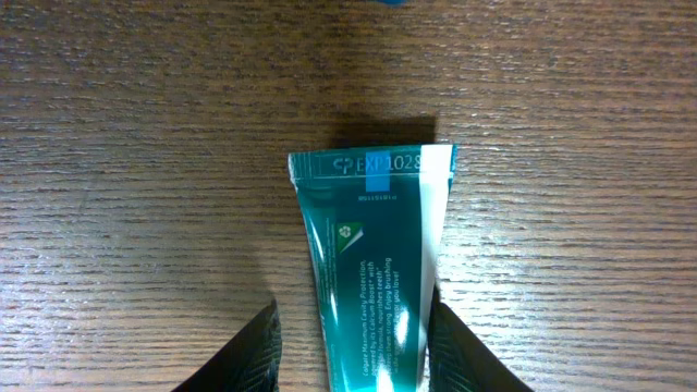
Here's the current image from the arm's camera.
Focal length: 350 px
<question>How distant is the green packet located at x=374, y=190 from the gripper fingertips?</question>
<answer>About 0.042 m</answer>
